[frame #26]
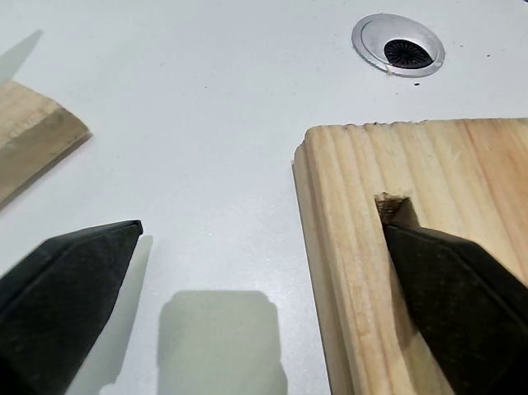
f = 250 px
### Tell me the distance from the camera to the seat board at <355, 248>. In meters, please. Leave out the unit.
0.09

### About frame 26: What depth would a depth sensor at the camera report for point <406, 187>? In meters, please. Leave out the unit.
0.10

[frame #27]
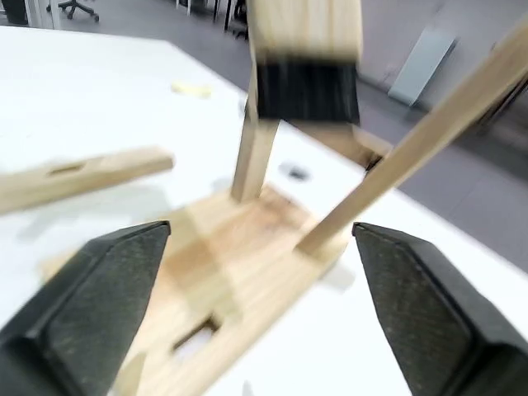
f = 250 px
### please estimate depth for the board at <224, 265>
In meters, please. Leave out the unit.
0.22

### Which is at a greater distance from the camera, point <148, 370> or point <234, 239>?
point <234, 239>

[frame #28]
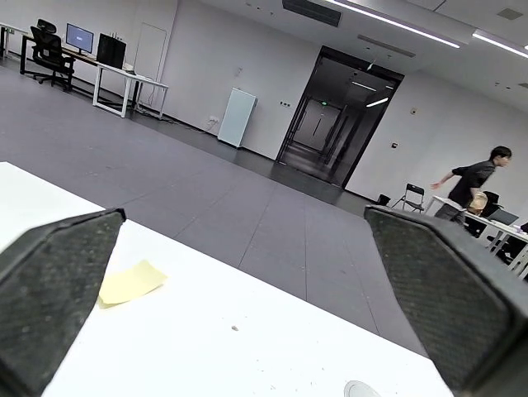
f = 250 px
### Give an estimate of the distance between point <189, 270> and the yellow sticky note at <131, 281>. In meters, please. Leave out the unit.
0.09

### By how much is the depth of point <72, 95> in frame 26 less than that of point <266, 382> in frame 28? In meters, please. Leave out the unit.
0.14

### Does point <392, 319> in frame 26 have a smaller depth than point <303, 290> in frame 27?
Yep.

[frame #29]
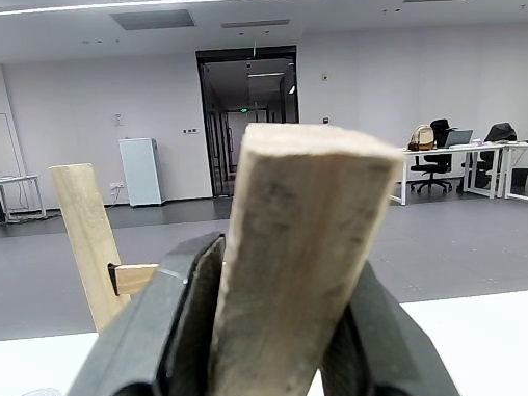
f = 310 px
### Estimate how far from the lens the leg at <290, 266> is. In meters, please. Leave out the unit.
0.06

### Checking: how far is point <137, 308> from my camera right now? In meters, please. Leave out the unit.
0.06

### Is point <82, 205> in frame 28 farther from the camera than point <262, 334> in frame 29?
Yep.

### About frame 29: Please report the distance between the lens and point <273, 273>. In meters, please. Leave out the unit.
0.06

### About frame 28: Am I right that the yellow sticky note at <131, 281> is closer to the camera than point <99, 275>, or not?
Nope.

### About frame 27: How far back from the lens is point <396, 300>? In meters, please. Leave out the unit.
0.07

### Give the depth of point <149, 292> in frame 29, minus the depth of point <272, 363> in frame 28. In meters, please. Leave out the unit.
-0.25

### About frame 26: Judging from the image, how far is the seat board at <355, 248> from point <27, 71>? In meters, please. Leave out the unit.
0.22

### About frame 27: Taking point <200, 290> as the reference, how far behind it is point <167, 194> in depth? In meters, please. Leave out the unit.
0.11

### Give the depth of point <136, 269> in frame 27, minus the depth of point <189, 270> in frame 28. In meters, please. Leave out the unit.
-0.33

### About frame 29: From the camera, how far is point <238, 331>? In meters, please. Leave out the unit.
0.06

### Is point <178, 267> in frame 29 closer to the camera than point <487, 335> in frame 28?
Nope.

